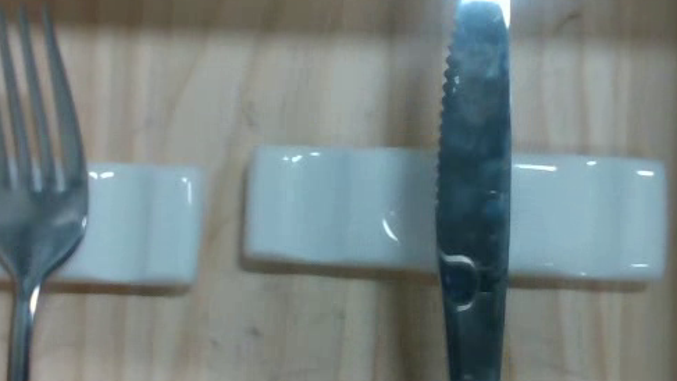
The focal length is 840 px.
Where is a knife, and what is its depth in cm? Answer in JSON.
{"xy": [474, 220], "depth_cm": 17.8}
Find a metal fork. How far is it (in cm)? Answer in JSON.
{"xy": [24, 234], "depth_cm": 23.0}
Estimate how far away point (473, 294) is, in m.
0.177
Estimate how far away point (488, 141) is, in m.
0.179
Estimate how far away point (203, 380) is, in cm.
23.9
